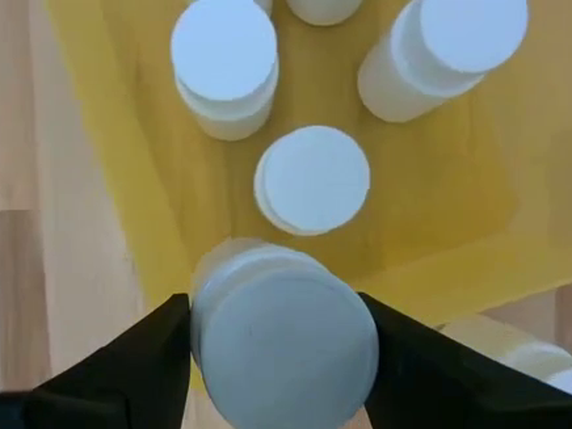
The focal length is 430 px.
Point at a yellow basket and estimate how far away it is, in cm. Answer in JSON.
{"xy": [504, 211], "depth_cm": 21.4}
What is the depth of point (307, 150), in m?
0.142
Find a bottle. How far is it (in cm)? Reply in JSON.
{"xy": [224, 53], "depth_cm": 14.1}
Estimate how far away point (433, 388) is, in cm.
6.6
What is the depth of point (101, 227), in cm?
21.9
